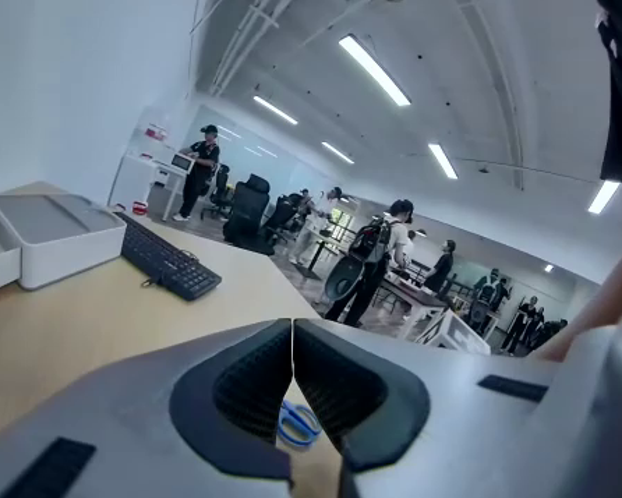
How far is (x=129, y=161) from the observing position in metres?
1.226

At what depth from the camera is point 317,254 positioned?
3605mm

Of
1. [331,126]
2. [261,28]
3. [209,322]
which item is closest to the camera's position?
[209,322]

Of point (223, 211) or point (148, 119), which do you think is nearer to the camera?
point (148, 119)

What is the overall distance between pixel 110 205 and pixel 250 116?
4081 millimetres

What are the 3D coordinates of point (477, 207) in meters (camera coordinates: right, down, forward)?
(3.709, -0.808, 4.047)

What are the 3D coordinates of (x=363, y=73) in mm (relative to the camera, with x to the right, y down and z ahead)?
(971, -2923, 2826)

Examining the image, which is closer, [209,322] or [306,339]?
[306,339]

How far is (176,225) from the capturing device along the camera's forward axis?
2618 mm

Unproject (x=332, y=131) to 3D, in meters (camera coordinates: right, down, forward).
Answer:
(0.618, -3.021, 4.971)

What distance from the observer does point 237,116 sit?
4127 mm

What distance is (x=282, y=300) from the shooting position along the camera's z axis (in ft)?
2.158

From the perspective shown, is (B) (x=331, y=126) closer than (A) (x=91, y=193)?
No

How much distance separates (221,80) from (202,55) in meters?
0.880

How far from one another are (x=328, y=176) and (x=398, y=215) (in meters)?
3.786

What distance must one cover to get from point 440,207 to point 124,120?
18.451 feet

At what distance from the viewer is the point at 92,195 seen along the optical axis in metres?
0.904

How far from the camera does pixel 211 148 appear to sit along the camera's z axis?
9.296ft

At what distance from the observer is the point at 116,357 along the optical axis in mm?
208

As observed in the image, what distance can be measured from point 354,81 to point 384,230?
10.461ft

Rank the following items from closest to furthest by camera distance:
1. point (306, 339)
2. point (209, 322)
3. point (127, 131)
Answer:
1. point (306, 339)
2. point (209, 322)
3. point (127, 131)

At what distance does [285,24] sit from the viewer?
2161 mm

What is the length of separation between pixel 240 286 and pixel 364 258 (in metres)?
1.399
